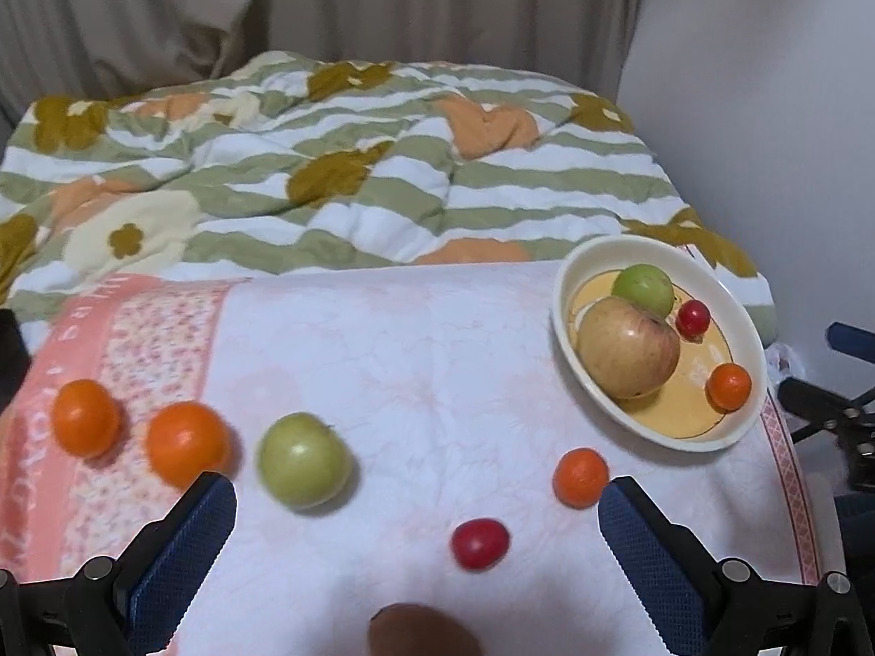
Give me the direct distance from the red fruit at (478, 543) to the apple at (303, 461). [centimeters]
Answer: 10.4 cm
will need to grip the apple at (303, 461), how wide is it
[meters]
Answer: 0.052 m
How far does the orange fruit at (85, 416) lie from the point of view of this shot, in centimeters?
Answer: 22.6 cm
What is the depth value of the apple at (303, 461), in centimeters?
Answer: 21.6 cm
